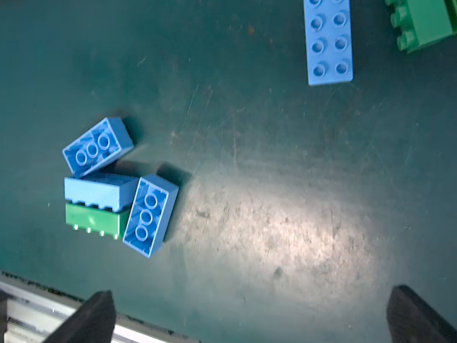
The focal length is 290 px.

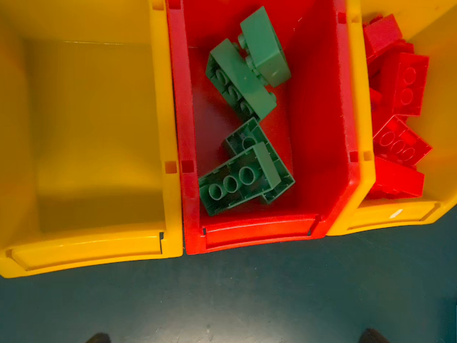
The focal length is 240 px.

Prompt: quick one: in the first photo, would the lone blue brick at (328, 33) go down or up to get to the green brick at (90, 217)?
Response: down

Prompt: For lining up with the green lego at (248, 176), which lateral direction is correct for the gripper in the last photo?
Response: right

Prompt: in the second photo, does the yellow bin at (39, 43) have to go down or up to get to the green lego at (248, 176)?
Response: down

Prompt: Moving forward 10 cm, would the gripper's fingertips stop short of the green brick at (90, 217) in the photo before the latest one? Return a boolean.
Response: true

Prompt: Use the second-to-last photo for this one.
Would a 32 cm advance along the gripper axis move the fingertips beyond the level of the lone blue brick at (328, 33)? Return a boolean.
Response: true

